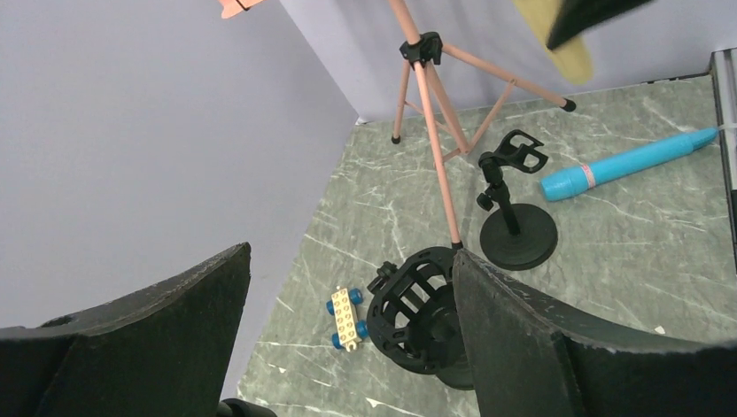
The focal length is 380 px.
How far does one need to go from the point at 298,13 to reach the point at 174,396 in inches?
34.21

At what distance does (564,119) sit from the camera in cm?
68.8

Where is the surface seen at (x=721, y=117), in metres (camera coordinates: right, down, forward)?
(0.516, -0.133, 0.557)

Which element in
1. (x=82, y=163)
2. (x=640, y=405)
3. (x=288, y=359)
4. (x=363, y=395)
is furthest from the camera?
(x=288, y=359)

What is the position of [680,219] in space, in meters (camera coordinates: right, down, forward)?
(0.417, 0.014, 0.506)

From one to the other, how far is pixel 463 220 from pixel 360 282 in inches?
8.55

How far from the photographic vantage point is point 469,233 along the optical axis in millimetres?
652

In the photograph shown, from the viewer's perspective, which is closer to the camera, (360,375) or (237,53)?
(360,375)

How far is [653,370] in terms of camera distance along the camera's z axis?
0.047 metres

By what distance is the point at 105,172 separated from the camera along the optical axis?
1.756 ft

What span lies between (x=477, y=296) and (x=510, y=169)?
0.617 metres

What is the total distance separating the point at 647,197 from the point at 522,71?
34.3cm

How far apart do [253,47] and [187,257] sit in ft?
1.371

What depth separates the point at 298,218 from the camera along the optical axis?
0.843 metres

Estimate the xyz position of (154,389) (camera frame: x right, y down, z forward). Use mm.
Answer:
(-47, 40, 82)

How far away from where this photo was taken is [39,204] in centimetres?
47.5

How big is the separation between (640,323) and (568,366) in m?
0.511

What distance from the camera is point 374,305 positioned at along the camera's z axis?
33.0 cm

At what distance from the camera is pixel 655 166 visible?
55.8 centimetres

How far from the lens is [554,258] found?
0.558m

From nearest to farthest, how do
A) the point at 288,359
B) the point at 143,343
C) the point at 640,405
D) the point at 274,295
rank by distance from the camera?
the point at 640,405 < the point at 143,343 < the point at 288,359 < the point at 274,295

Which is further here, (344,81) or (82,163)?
(344,81)
